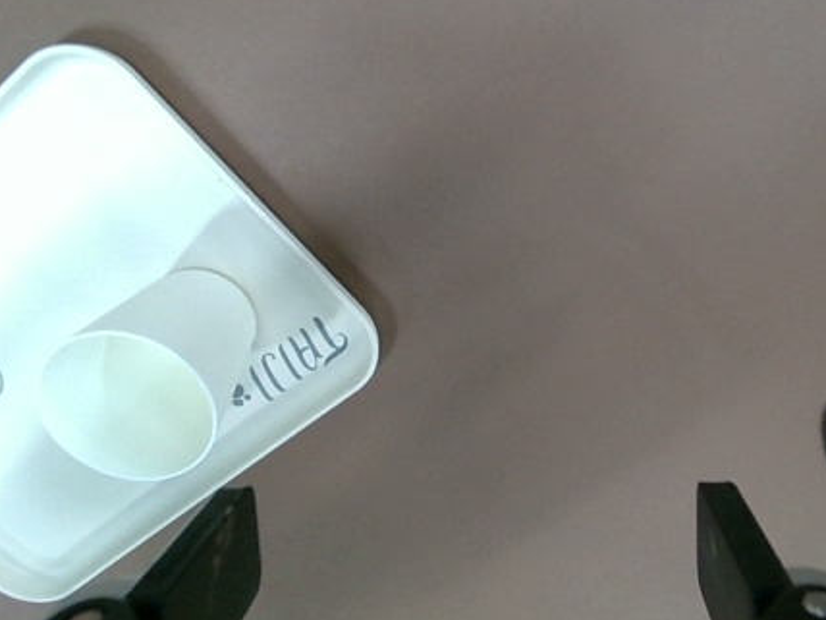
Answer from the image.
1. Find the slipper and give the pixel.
no slipper in view
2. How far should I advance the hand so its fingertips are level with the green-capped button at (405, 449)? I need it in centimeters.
not in this picture
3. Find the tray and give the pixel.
(20, 201)
